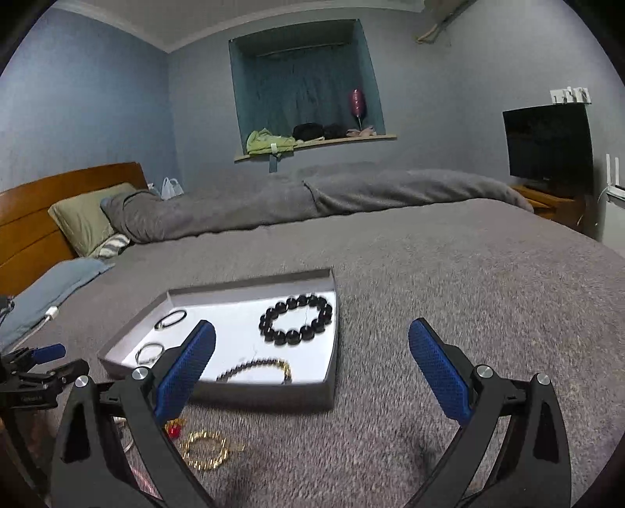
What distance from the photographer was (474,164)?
1.719 m

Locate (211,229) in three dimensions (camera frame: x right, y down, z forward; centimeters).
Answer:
(-36.1, -10.1, 83.9)

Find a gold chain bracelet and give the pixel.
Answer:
(205, 449)

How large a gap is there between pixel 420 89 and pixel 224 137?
6.734ft

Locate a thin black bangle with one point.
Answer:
[170, 319]

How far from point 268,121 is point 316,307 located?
2.822 metres

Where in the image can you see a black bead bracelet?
(295, 320)

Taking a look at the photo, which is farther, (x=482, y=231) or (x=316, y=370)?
(x=482, y=231)

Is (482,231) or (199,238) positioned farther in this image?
(199,238)

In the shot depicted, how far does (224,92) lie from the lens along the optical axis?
6.309 feet

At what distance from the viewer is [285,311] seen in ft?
0.979

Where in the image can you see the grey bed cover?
(468, 293)

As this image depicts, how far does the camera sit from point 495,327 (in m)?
0.181

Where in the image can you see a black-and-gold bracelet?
[257,367]

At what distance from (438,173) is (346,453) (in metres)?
0.850

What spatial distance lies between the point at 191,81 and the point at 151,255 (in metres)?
2.295

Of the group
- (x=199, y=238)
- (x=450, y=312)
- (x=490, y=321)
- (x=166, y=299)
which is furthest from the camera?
(x=199, y=238)

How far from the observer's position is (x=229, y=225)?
0.821 meters

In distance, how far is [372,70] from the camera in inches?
70.18

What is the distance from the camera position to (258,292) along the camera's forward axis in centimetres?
34.1

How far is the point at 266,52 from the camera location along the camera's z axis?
83.57 inches

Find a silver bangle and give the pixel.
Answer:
(150, 353)

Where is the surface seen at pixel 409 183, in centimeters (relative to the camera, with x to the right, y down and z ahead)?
(32.7, -23.8, 71.2)
